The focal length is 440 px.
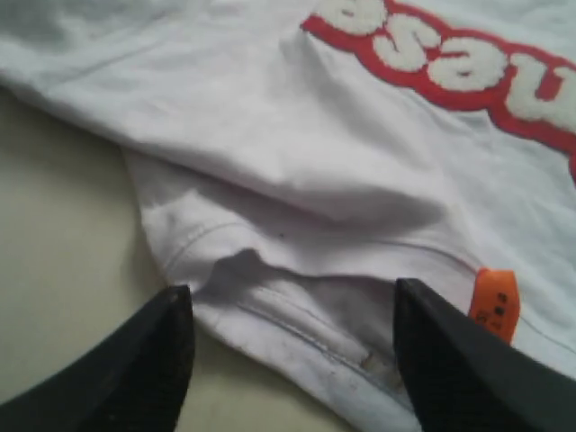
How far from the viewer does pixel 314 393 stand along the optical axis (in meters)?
0.15

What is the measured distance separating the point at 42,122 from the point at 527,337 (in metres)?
0.22

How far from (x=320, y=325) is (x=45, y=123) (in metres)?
0.15

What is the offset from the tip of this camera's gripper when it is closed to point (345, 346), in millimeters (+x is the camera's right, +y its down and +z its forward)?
(19, 22, 38)

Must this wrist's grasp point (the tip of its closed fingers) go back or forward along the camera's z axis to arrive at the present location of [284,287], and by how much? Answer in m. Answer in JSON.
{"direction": "forward", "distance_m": 0.048}

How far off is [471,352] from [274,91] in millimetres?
173

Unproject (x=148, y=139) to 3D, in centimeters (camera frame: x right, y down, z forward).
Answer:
(-5.8, -2.4, 18.7)

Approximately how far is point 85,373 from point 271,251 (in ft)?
0.33

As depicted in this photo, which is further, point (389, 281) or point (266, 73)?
point (266, 73)

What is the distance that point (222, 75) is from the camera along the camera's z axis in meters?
0.23

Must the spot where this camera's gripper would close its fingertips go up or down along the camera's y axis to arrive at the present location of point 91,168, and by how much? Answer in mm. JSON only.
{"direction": "up", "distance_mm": 44}

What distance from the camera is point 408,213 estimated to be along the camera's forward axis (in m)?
0.18

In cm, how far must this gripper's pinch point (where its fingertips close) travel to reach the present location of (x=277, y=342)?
4.3

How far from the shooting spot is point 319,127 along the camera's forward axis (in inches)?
8.30

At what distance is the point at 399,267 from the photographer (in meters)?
0.17

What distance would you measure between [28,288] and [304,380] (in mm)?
104

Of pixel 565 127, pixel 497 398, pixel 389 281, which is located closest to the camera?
pixel 497 398

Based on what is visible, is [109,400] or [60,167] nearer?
[109,400]

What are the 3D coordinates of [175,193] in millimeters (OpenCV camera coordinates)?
(-46, -1, 182)

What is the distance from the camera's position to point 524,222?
0.644ft

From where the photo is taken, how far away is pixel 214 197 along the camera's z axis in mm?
183

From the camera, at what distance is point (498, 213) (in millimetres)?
198

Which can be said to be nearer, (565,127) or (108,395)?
(108,395)

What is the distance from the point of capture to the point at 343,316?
163 mm

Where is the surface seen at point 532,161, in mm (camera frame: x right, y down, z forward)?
(118, -17, 215)

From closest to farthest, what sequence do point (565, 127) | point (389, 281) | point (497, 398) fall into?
1. point (497, 398)
2. point (389, 281)
3. point (565, 127)

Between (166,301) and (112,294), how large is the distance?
0.07 meters
